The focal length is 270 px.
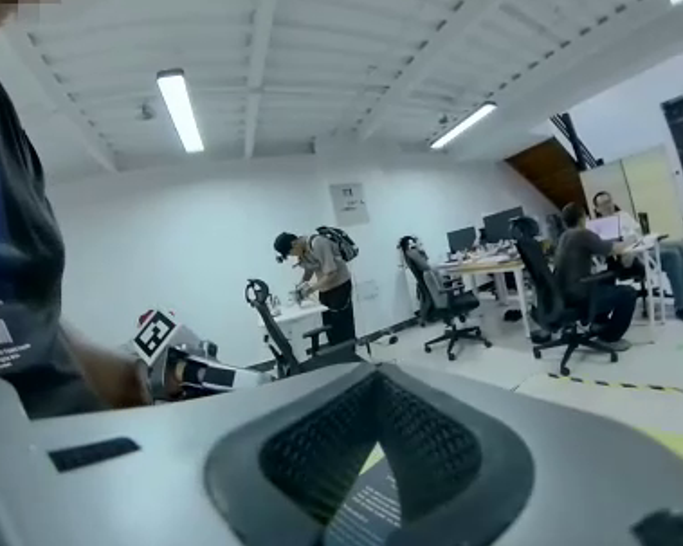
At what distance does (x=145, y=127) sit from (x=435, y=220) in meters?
3.986

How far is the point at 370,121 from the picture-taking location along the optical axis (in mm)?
3074

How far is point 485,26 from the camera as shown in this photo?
1.589m

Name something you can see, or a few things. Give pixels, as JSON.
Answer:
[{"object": "book", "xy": [370, 514]}]

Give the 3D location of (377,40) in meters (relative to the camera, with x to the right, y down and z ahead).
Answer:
(0.253, -1.934, 1.781)

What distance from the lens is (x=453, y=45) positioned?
1.661m

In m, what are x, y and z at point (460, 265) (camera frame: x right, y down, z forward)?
(1.334, -0.060, 2.894)

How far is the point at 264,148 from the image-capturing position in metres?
3.336

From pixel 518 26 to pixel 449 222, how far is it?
2.901m

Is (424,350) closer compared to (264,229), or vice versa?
(424,350)

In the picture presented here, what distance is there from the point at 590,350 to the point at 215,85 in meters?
3.774

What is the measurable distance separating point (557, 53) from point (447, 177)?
2.498m

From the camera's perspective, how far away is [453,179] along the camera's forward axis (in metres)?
4.162

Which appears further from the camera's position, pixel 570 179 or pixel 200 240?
pixel 570 179

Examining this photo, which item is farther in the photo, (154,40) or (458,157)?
(458,157)

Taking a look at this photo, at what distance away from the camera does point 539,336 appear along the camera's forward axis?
199.2 cm

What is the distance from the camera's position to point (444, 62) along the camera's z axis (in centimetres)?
213.4

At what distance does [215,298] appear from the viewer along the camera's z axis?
3103 millimetres
